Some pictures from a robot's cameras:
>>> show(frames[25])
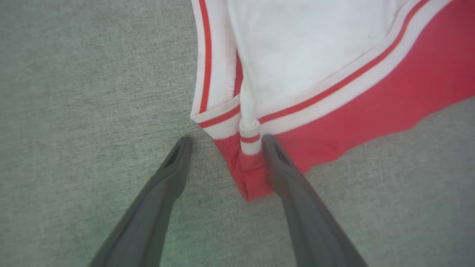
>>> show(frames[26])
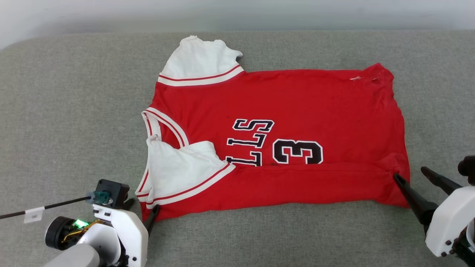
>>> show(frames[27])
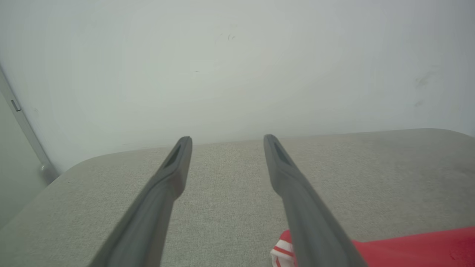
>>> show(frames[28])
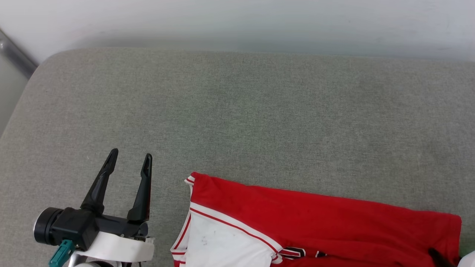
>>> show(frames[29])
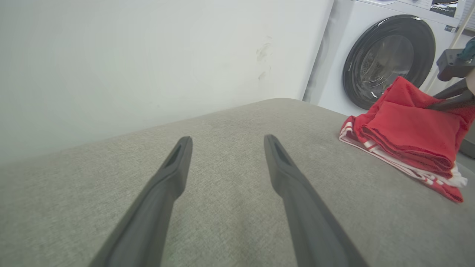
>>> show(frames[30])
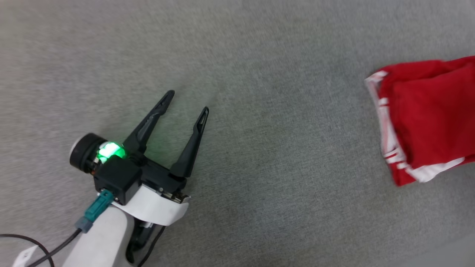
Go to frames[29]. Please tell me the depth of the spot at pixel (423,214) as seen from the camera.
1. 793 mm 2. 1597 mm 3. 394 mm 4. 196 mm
4
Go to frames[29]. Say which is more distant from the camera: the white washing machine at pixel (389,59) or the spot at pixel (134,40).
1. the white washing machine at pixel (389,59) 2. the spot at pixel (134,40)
1
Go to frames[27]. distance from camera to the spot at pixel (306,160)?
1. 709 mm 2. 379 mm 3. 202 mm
2
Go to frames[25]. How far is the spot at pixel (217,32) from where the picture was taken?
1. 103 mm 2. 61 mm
1
